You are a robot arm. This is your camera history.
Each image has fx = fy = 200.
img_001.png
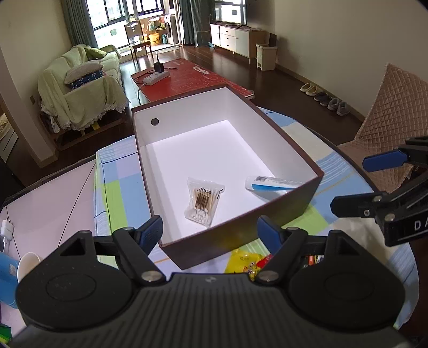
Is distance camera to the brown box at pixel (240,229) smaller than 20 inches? yes
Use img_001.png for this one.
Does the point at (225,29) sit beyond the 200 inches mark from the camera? no
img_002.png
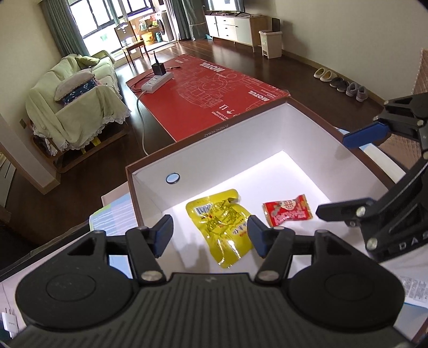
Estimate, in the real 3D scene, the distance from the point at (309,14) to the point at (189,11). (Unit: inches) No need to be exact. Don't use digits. ninety-six inches
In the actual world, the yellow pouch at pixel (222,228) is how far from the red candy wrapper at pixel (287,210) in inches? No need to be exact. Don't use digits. four inches
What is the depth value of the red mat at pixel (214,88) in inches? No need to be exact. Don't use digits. twenty-eight inches
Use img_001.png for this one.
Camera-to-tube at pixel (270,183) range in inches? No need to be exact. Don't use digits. thirteen inches
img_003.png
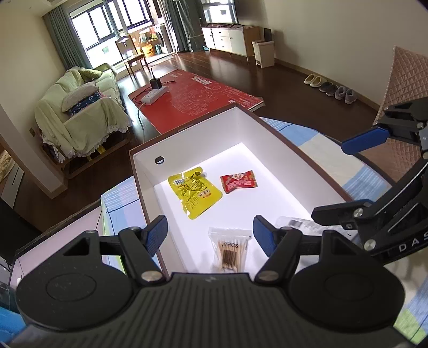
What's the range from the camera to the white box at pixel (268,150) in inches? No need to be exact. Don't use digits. fifteen inches
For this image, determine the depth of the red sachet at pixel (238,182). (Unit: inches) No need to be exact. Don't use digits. fifteen inches
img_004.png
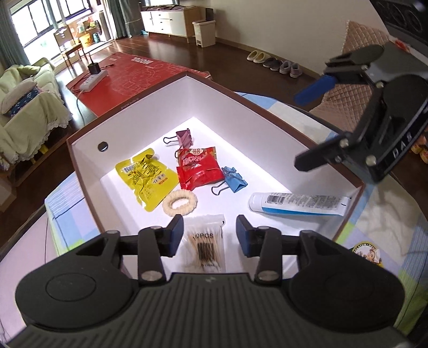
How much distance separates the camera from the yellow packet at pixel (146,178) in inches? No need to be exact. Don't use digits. thirteen inches
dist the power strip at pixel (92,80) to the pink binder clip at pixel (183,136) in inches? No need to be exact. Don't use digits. twenty-nine inches
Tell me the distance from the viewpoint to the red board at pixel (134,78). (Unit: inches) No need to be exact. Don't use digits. thirty inches
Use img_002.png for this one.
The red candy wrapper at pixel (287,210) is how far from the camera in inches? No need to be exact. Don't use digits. ten inches
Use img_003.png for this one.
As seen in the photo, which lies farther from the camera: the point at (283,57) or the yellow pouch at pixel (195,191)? the point at (283,57)
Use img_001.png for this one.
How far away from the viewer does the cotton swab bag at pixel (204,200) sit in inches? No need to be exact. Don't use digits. fourteen inches
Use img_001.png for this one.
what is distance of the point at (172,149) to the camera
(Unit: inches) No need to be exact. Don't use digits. nineteen inches
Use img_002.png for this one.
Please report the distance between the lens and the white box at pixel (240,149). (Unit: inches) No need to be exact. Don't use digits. eleven inches
